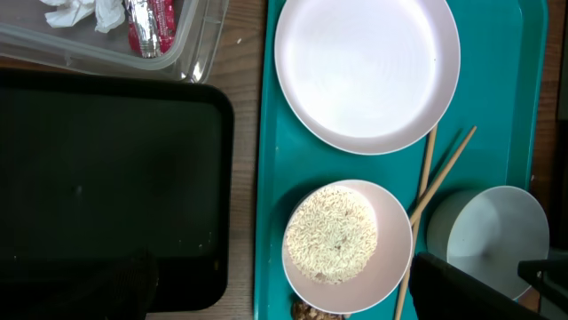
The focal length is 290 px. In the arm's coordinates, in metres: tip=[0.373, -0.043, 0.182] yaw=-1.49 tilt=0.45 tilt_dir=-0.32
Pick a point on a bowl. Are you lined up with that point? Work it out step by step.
Bowl: at (350, 297)
Where the gripper would land: (247, 186)
Error right in the image ~ 0.093 m
Error up in the image ~ -0.101 m
Image right, in the arm's axes = (cos(yaw), sin(yaw)) = (cos(-1.49), sin(-1.49)) = (0.081, -0.997)
Image up, in the arm's axes = (-sin(yaw), cos(yaw)) = (0.997, 0.081)
Move = error right * image right + error up * image up = 0.093 * (0.081, -0.997) + (-0.101) * (0.997, 0.081) = (-0.093, -0.101) m
Goal = tip + move = (0.373, -0.043) + (-0.093, -0.101) = (0.280, -0.144) m
Length of the move = sqrt((-0.093)**2 + (-0.101)**2) = 0.137 m
Lined up (within 0.02 m)? 0.137 >= 0.02, so no
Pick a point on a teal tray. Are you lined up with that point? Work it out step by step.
Teal tray: at (501, 26)
Where the gripper would land: (247, 186)
Error right in the image ~ 0.278 m
Error up in the image ~ 0.174 m
Image right, in the arm's axes = (cos(yaw), sin(yaw)) = (cos(-1.49), sin(-1.49)) = (0.081, -0.997)
Image up, in the arm's axes = (-sin(yaw), cos(yaw)) = (0.997, 0.081)
Move = error right * image right + error up * image up = 0.278 * (0.081, -0.997) + 0.174 * (0.997, 0.081) = (0.196, -0.263) m
Goal = tip + move = (0.373, -0.043) + (0.196, -0.263) = (0.569, -0.306) m
Length of the move = sqrt(0.196**2 + (-0.263)**2) = 0.328 m
Lined up (within 0.02 m)? 0.328 >= 0.02, so no
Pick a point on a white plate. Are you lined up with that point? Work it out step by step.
White plate: at (367, 52)
Where the gripper would land: (247, 186)
Error right in the image ~ 0.117 m
Error up in the image ~ 0.133 m
Image right, in the arm's axes = (cos(yaw), sin(yaw)) = (cos(-1.49), sin(-1.49)) = (0.081, -0.997)
Image up, in the arm's axes = (-sin(yaw), cos(yaw)) = (0.997, 0.081)
Move = error right * image right + error up * image up = 0.117 * (0.081, -0.997) + 0.133 * (0.997, 0.081) = (0.142, -0.106) m
Goal = tip + move = (0.373, -0.043) + (0.142, -0.106) = (0.515, -0.149) m
Length of the move = sqrt(0.142**2 + (-0.106)**2) = 0.177 m
Lined up (within 0.02 m)? 0.177 >= 0.02, so no
